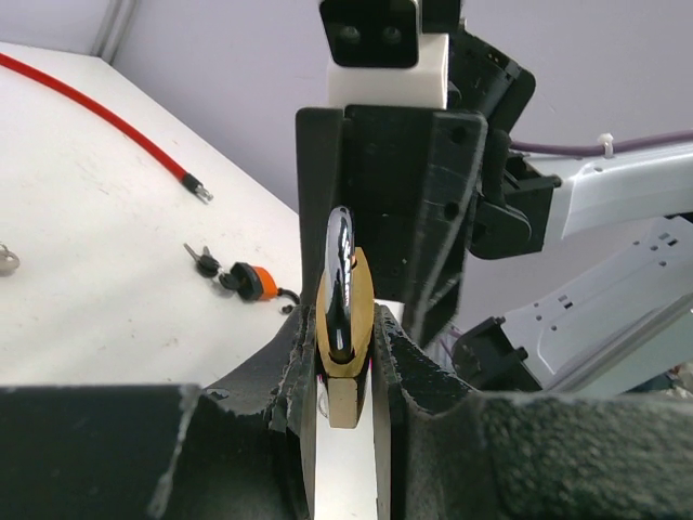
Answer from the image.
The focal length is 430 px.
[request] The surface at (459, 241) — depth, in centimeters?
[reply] Around 20.0 centimeters.
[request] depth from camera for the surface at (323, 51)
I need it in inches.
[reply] About 26.5 inches.
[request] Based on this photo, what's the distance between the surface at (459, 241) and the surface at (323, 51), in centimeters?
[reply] The distance is about 58.2 centimeters.
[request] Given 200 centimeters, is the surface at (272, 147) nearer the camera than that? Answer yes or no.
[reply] Yes.
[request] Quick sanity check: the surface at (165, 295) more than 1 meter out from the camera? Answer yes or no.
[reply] No.
